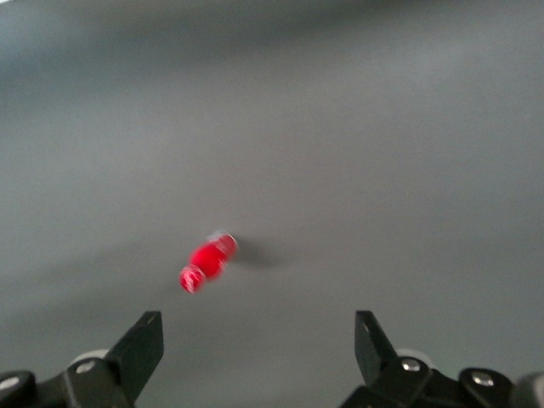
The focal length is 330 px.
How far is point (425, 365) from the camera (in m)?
0.096
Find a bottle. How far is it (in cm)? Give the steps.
Position in the image: (208, 259)
Edge pixels: (195, 249), (220, 274)
Span in pixels = sqrt((220 - 195)**2 + (274 - 249)**2) = 35 px
Physical span ~ 5.6 cm
Distance = focal length * physical span / span in pixels = 330 * 5.6 / 35 = 52.8 cm
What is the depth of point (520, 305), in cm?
57.9
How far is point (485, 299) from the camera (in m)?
0.581
